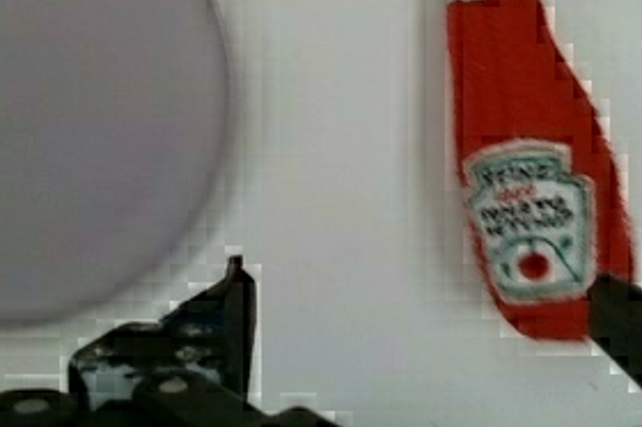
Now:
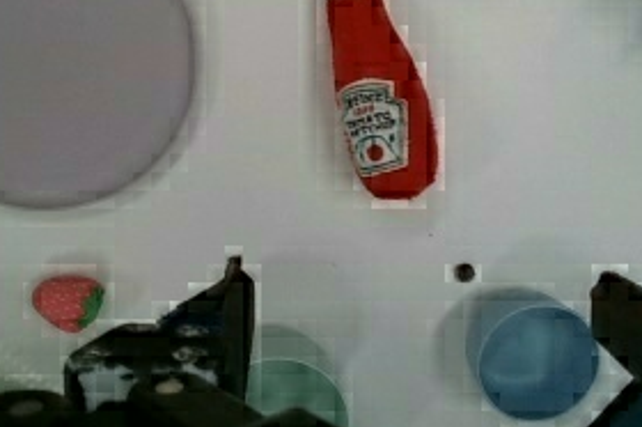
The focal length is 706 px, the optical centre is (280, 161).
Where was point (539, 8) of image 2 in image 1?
out of view
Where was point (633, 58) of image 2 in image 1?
out of view
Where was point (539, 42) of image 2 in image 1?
out of view
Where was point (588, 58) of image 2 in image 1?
out of view
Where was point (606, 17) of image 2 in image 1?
out of view
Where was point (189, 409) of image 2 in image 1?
on the gripper
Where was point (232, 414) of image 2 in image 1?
on the gripper
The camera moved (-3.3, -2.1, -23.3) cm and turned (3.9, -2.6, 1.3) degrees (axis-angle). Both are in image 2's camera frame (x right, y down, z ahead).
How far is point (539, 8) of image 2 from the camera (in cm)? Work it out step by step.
In image 1: out of view, so can't triangulate
Depth by eye: about 53.7 cm
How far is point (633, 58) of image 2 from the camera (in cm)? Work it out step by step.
In image 1: out of view, so can't triangulate
Depth by eye: about 53.4 cm
